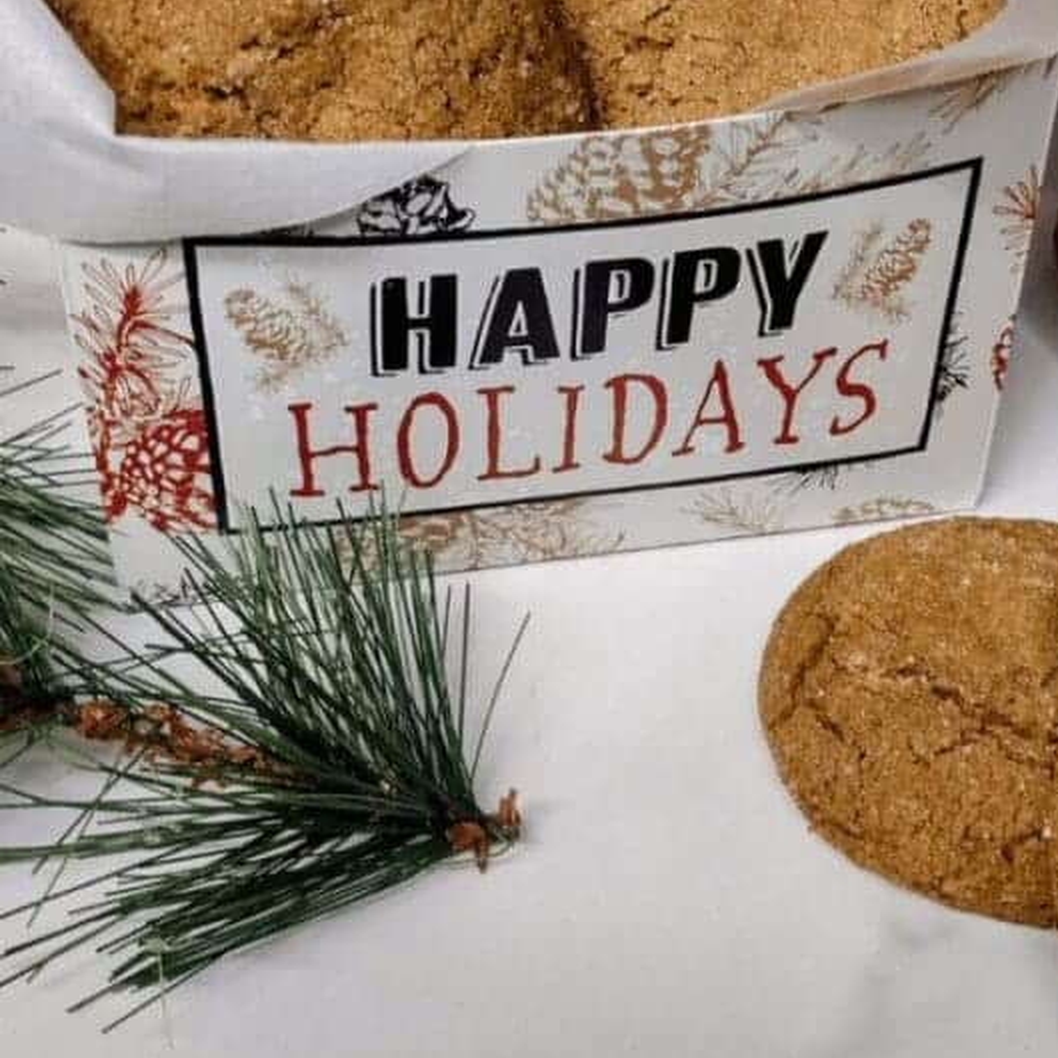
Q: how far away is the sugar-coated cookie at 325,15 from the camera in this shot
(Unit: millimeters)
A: 509
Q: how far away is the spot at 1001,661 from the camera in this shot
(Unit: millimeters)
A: 523
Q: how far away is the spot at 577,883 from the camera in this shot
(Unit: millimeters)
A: 516
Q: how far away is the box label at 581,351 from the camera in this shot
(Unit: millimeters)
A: 536
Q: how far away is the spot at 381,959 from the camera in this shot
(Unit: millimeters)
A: 503
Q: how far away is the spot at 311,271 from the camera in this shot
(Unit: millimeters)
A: 513
